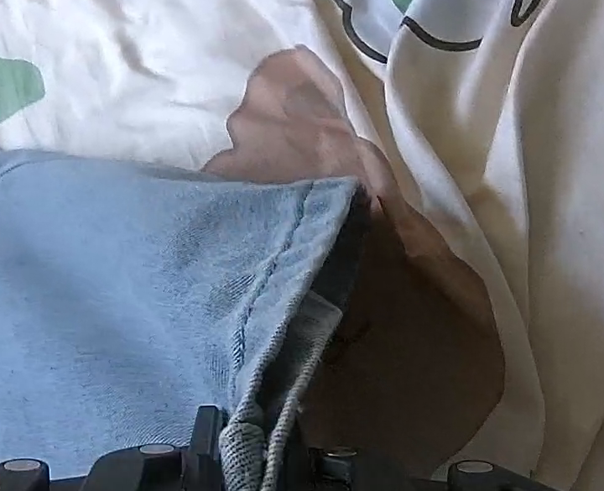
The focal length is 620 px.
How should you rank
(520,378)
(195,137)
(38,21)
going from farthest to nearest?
1. (38,21)
2. (195,137)
3. (520,378)

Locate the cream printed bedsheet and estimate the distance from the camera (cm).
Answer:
[549, 174], 25.0 cm

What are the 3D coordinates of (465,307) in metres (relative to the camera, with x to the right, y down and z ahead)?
(0.066, 0.025, 0.246)

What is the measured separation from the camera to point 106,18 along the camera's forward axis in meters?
0.347

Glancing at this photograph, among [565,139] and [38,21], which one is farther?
[38,21]

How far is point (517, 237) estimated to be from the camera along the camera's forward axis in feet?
0.809

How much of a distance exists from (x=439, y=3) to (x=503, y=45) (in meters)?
0.034

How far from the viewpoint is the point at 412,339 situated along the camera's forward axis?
0.859ft

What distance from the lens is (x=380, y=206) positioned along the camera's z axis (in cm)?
26.8

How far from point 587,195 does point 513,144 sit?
4.0cm

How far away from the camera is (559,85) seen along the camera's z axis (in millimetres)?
250

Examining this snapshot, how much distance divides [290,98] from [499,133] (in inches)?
4.05

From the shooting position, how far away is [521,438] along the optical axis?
0.778 feet

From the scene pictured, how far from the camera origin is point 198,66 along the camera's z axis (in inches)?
12.54

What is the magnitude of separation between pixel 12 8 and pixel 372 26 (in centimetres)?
26.4

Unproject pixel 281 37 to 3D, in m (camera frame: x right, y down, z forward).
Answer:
(-0.009, -0.104, 0.301)

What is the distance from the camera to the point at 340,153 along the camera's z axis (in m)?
0.282
